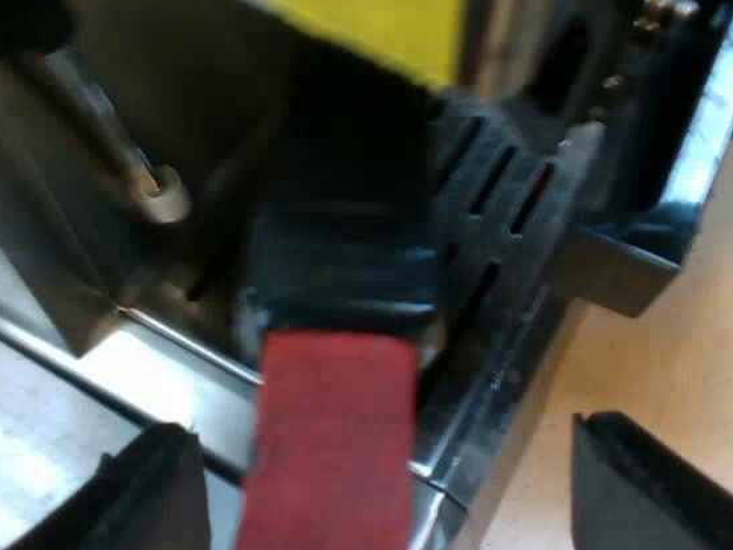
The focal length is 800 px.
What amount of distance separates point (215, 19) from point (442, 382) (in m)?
0.126

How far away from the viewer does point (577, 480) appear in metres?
0.118

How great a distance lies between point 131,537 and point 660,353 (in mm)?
271

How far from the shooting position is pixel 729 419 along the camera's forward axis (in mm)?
308

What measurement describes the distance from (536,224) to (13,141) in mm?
168

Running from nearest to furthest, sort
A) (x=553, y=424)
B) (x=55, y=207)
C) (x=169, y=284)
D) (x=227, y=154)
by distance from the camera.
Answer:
(x=55, y=207)
(x=169, y=284)
(x=227, y=154)
(x=553, y=424)

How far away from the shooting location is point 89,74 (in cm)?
19.2

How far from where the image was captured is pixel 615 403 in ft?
1.012

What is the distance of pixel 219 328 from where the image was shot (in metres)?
0.250

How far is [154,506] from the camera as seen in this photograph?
0.097 metres

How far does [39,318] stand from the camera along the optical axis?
0.233 metres

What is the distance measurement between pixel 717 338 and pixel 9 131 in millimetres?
269

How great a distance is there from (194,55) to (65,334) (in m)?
0.090

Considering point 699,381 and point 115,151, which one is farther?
point 699,381

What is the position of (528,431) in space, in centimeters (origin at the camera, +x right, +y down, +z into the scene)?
(5.4, 5.2, 26.8)

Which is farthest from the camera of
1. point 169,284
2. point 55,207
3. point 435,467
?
point 169,284

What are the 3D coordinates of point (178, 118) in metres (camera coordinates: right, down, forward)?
(-0.055, -0.046, 0.240)

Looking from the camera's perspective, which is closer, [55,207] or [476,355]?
[55,207]

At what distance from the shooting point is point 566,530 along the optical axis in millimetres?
282

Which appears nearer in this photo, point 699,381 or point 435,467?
point 435,467

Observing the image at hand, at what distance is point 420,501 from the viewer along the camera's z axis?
22.9 cm

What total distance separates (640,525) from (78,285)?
0.182m

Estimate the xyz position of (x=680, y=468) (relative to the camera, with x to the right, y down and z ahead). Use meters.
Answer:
(0.038, 0.023, 0.097)
